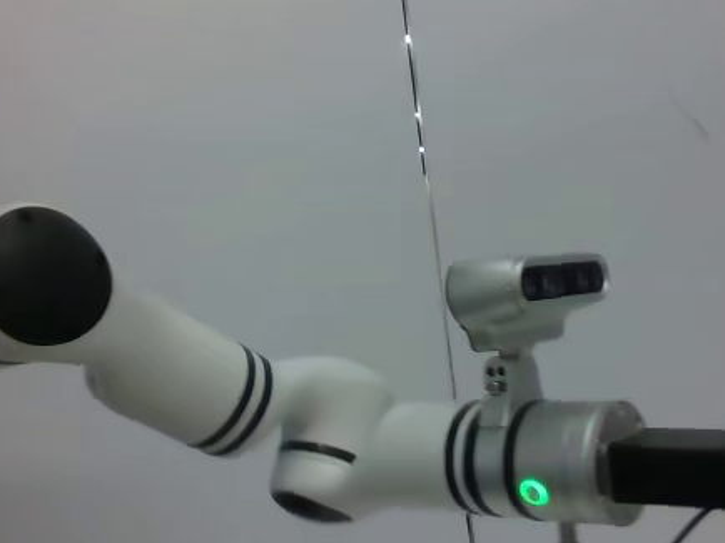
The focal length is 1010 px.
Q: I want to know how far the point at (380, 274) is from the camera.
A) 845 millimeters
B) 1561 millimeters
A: A
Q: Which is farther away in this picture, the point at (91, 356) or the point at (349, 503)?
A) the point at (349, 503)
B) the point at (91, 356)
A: A
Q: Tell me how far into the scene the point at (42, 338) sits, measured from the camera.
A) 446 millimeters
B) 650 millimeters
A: A
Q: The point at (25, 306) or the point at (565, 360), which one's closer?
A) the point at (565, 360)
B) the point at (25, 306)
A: B
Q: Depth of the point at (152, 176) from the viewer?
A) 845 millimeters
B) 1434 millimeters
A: A
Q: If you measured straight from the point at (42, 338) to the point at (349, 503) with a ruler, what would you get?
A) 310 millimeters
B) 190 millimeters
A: B
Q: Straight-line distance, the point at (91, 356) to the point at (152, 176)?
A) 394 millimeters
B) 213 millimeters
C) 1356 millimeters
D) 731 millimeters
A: A
